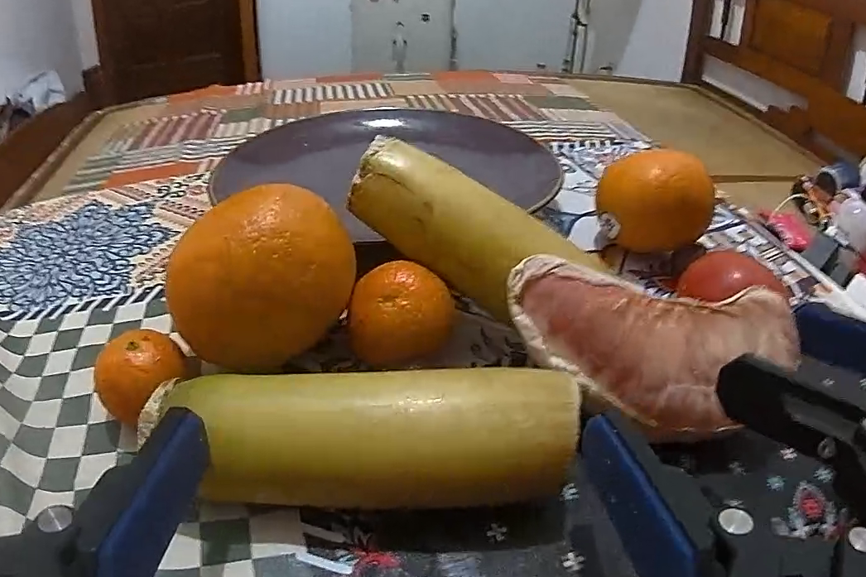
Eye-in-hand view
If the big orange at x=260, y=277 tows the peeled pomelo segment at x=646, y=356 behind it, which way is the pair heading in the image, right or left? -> left
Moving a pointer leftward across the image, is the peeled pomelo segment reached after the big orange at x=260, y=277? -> no
